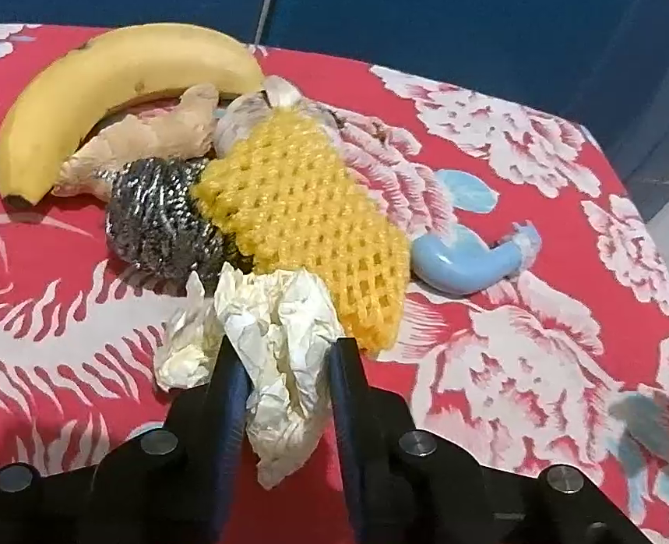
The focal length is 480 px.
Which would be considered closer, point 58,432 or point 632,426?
point 58,432

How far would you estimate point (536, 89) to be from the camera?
0.580 meters

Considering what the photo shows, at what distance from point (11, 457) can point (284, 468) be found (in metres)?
0.084

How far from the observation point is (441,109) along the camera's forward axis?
29.6 centimetres

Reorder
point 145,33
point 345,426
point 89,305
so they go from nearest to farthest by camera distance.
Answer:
1. point 345,426
2. point 89,305
3. point 145,33

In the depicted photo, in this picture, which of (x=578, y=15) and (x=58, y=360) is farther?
(x=578, y=15)

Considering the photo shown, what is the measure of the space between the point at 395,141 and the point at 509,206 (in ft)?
0.245

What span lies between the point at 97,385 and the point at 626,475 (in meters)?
0.223

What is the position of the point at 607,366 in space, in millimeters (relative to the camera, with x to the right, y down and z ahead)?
(138, 50, 213)

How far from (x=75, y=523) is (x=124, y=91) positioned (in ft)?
0.609

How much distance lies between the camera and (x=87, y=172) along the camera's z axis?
160 mm

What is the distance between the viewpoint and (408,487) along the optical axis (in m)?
0.074

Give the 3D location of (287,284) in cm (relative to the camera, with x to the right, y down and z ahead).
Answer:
(-1.2, 0.3, 12.8)

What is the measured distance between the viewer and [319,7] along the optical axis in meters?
0.396

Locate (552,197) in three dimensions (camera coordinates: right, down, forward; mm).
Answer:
(138, -44, 279)

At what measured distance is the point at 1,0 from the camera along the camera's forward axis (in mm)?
275

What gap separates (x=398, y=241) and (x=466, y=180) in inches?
3.74

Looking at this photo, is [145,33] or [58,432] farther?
[145,33]

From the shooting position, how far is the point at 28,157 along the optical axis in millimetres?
148

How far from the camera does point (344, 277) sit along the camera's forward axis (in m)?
0.160

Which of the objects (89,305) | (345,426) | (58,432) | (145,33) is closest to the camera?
(345,426)

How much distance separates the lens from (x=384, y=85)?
0.950 feet
